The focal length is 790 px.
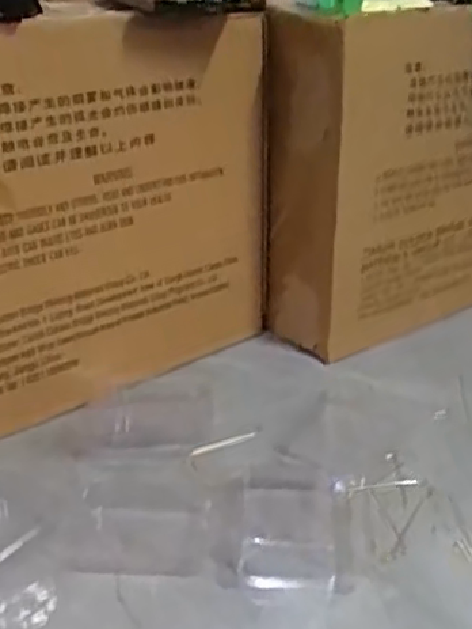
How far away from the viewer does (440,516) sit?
489mm

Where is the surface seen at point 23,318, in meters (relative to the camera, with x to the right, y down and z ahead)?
(-0.142, 0.002, 0.536)

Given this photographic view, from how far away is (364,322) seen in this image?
660 millimetres

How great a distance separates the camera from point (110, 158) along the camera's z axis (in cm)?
53.9

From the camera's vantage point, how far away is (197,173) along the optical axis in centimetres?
59.3

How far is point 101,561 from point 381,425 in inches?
9.09

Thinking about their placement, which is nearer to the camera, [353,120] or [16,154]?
[16,154]

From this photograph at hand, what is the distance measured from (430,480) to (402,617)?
12.7cm

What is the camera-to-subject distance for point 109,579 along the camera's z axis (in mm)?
443

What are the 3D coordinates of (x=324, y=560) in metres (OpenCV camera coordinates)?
(0.050, 0.136, 0.450)

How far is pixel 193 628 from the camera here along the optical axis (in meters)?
0.41

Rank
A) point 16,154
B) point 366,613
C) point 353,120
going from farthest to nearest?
point 353,120 → point 16,154 → point 366,613

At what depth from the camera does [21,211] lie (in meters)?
0.51

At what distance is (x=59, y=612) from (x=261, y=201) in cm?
34.8

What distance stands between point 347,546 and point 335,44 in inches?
13.06

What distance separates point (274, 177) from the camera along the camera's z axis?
2.094ft

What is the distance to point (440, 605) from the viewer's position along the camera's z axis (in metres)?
0.42

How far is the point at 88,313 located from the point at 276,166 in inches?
7.51

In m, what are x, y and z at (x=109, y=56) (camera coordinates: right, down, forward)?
(-0.082, -0.166, 0.502)

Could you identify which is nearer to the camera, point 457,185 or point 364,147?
point 364,147

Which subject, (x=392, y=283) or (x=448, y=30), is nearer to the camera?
(x=448, y=30)

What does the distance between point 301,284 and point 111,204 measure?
0.18 m

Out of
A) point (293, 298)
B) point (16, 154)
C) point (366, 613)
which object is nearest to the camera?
point (366, 613)
